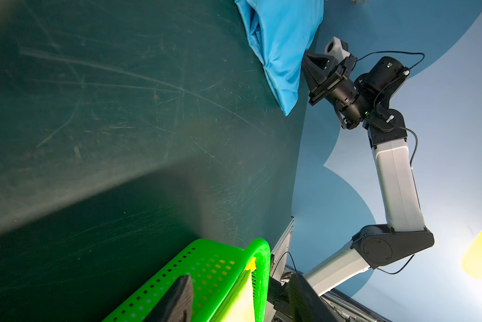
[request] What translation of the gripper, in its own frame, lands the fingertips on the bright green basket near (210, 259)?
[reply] 3.8cm to the left / 10.0cm down / 8.2cm forward
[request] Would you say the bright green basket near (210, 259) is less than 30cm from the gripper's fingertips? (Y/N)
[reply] Y
